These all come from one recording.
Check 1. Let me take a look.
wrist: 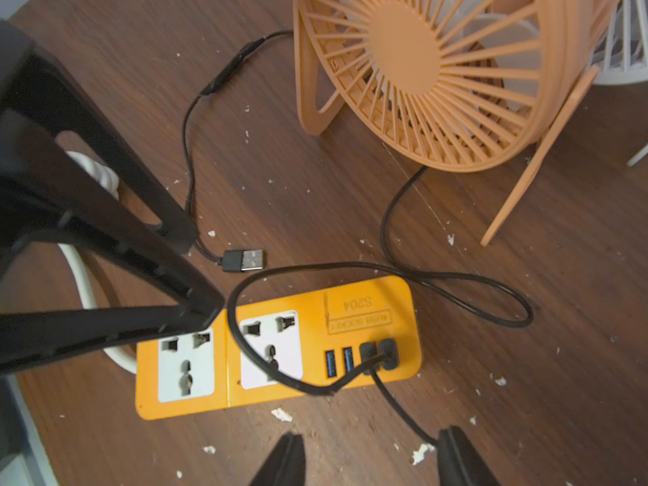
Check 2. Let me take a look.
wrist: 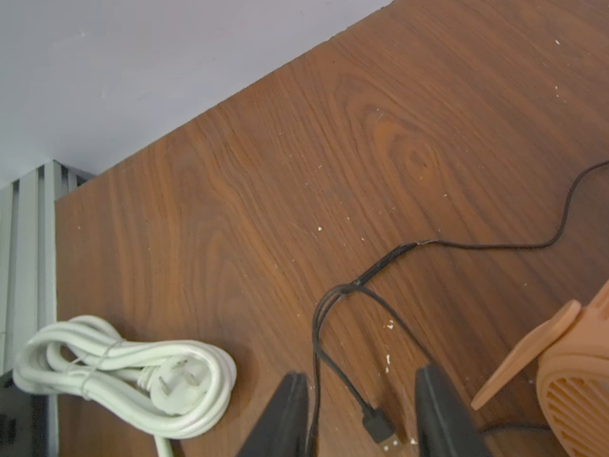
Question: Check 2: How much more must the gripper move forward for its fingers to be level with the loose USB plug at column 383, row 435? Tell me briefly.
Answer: Roughly 0.052 meters.

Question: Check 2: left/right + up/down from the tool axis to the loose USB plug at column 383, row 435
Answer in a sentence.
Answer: Move the gripper 0.023 meters right and 0.112 meters down.

